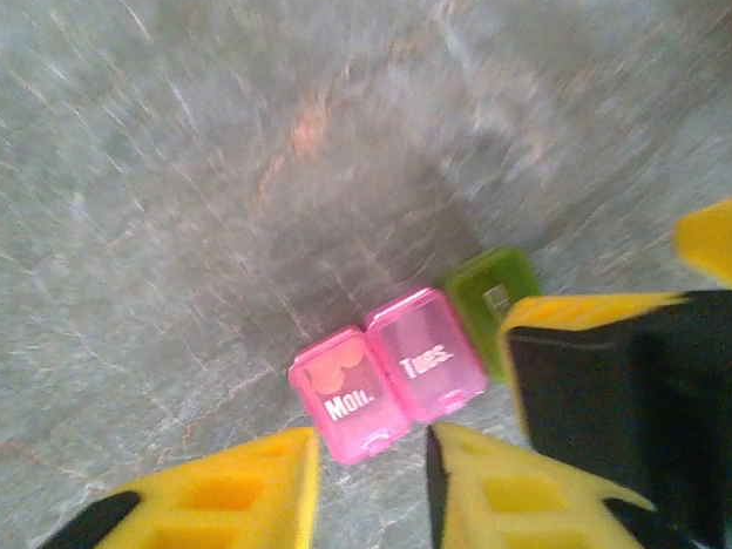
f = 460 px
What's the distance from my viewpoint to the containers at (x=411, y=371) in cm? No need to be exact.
15 centimetres
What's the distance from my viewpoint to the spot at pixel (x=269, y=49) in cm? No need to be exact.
16 centimetres
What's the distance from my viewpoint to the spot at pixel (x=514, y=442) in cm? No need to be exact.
18 centimetres
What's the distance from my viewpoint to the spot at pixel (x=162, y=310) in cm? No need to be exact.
16 centimetres
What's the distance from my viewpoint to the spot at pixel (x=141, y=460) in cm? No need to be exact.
16 centimetres
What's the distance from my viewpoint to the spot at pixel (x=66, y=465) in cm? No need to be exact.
16 centimetres
